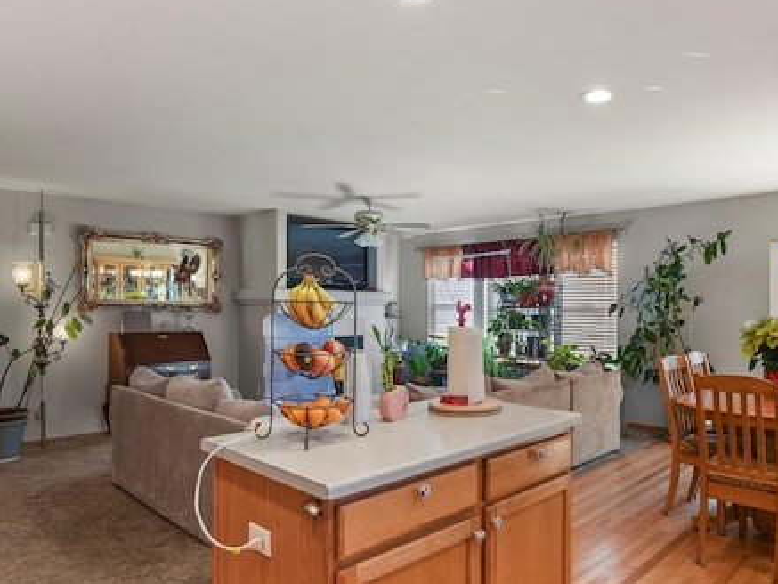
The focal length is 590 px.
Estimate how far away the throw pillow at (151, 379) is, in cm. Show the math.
Endpoints: (130, 374), (166, 385)
True size ~ 25.6 cm
Size in the image = sqrt((166 - 130)**2 + (385 - 374)**2) = 38 px
Distance from the camera = focal length * true size / size in the image = 590 * 25.6 / 38 = 397.5 cm
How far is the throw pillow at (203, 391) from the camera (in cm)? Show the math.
Endpoints: (165, 391), (233, 396)
True size ~ 39.6 cm
Size in the image = sqrt((233 - 165)**2 + (396 - 391)**2) = 68 px
Distance from the camera = focal length * true size / size in the image = 590 * 39.6 / 68 = 343.6 cm
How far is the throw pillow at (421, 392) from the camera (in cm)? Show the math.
Endpoints: (408, 391), (442, 389)
True size ~ 20.3 cm
Size in the image = sqrt((442 - 408)**2 + (391 - 389)**2) = 34 px
Distance from the camera = focal length * true size / size in the image = 590 * 20.3 / 34 = 352.3 cm
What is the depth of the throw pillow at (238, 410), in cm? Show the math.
Endpoints: (215, 408), (268, 413)
True size ~ 27.5 cm
Size in the image = sqrt((268 - 215)**2 + (413 - 408)**2) = 53 px
Distance from the camera = focal length * true size / size in the image = 590 * 27.5 / 53 = 306.1 cm
